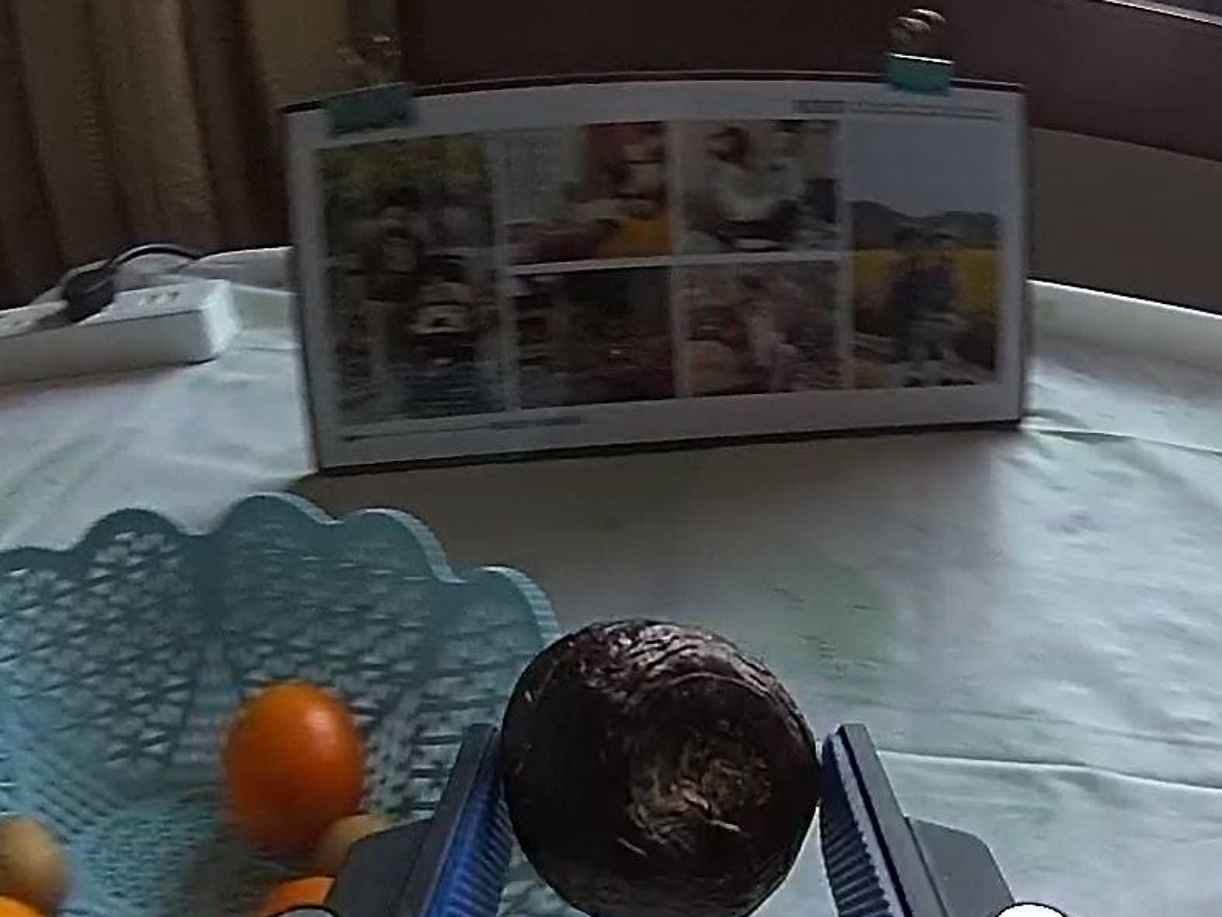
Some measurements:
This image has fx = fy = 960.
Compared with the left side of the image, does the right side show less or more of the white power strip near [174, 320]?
Less

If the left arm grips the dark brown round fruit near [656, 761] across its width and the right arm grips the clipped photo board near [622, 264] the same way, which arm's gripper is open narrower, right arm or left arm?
Left arm

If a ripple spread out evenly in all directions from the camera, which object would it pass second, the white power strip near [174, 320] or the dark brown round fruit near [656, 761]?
The white power strip

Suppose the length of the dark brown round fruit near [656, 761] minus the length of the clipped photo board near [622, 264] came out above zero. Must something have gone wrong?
Yes

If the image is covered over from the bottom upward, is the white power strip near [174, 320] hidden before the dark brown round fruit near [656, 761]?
No

